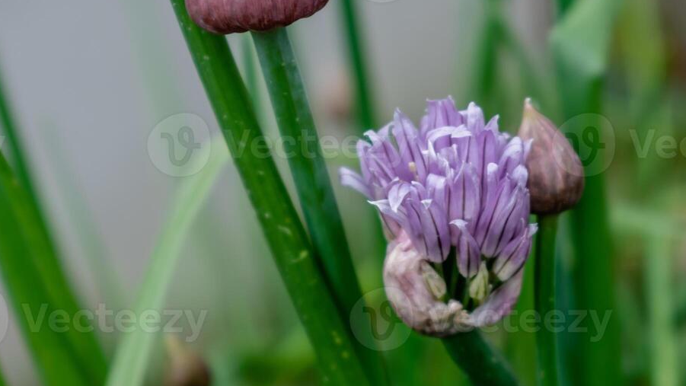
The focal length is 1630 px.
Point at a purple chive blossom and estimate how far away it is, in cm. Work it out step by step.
Position in the image: (448, 215)
Edges: (429, 103), (469, 329)
Size in pixels = sqrt((469 - 429)**2 + (329 - 103)**2) = 230 px
Real size ~ 2.4 cm
Distance from the camera = focal length * real size / size in pixels = 1630 * 2.4 / 230 = 17.0 cm
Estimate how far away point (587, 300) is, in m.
0.232
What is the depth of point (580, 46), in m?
0.222
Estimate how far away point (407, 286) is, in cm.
16.9
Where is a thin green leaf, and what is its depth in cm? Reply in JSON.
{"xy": [150, 299], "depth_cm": 21.2}
